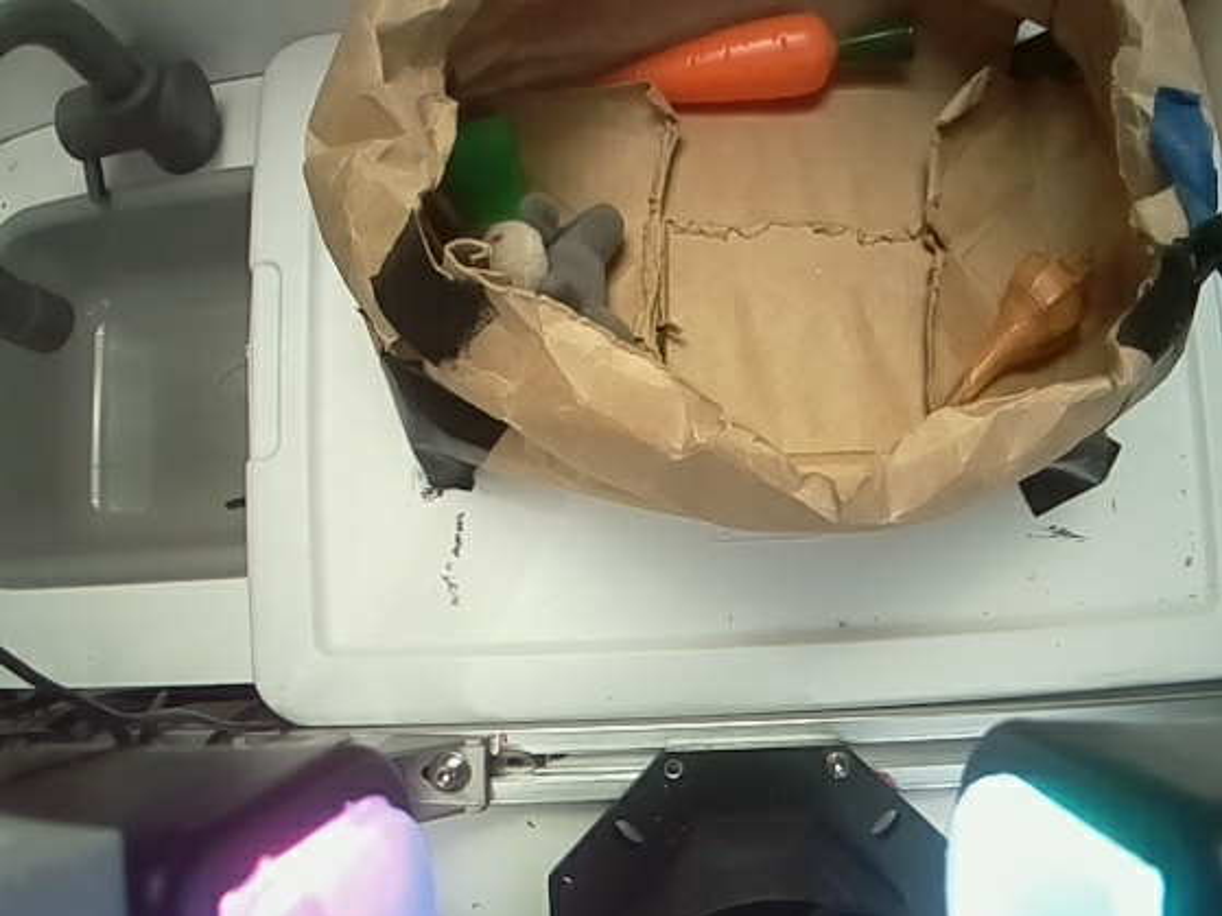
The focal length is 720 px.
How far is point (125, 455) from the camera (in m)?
0.34
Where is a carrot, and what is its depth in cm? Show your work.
Position in the image: (766, 60)
Edge pixels: (604, 83), (838, 49)
Span in pixels = sqrt((838 - 604)^2 + (83 - 49)^2) = 236 px
Physical span: about 9.5 cm
Distance from the camera = focal length * physical span / span in pixels = 720 * 9.5 / 236 = 29.0 cm
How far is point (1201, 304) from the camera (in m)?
0.29
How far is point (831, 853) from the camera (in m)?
0.24
